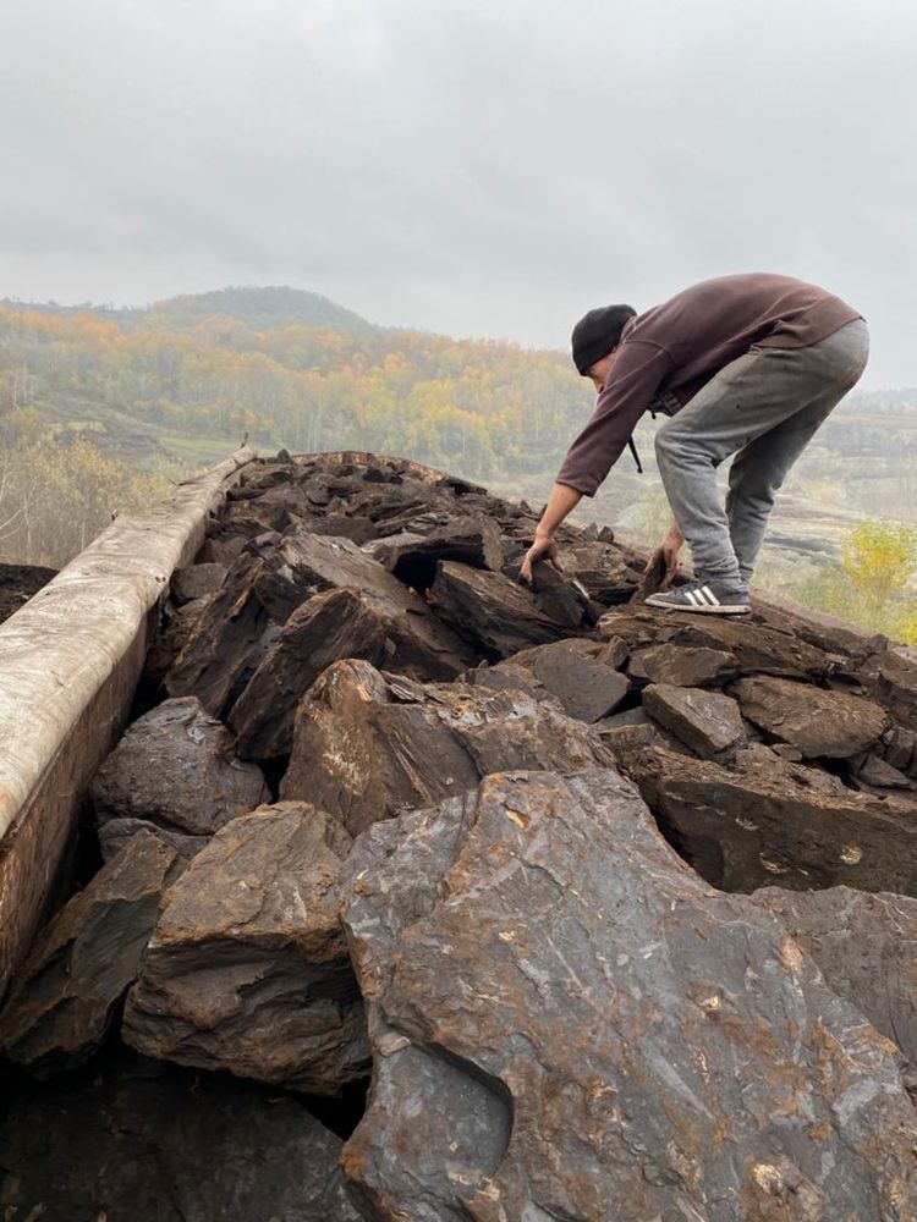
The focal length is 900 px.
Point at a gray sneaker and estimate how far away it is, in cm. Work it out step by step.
Position in the image: (702, 599)
Endpoints: (648, 598), (750, 603)
Span in the image = sqrt((750 - 648)^2 + (603 - 598)^2) = 102 px
Real span ≈ 28.5 cm
Distance from the camera = focal length * real span / span in the image = 900 * 28.5 / 102 = 251.5 cm
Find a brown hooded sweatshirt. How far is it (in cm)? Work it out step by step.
Position in the image: (693, 356)
Endpoints: (556, 480), (803, 282)
Span in the image = sqrt((803 - 556)^2 + (480 - 282)^2) = 317 px
Real span ≈ 86.2 cm
Distance from the camera = focal length * real span / span in the image = 900 * 86.2 / 317 = 244.7 cm
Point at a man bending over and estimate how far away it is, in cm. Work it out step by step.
Position in the image: (713, 412)
Endpoints: (530, 581), (789, 278)
Span in the image = sqrt((789 - 530)^2 + (581 - 278)^2) = 399 px
Real span ≈ 109.4 cm
Distance from the camera = focal length * real span / span in the image = 900 * 109.4 / 399 = 246.8 cm
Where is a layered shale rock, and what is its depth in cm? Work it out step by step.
Position in the image: (419, 742)
Endpoints: (292, 752), (598, 737)
Span in the image = sqrt((598 - 292)^2 + (752 - 737)^2) = 306 px
Real span ≈ 53.8 cm
Distance from the camera = focal length * real span / span in the image = 900 * 53.8 / 306 = 158.2 cm
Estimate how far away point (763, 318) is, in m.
2.398
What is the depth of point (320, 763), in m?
1.629
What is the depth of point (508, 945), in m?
1.158
